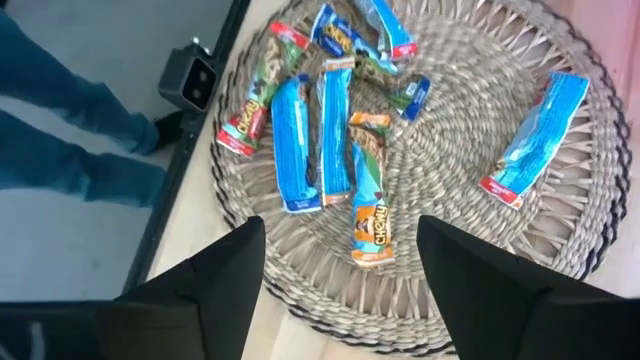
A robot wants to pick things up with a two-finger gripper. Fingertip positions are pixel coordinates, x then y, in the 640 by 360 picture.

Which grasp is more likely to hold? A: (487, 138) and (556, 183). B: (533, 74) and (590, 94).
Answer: A

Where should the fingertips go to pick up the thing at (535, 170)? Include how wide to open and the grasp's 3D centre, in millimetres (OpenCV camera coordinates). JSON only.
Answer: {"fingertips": [[504, 125], [561, 156]], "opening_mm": 52, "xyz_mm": [185, -32, 278]}

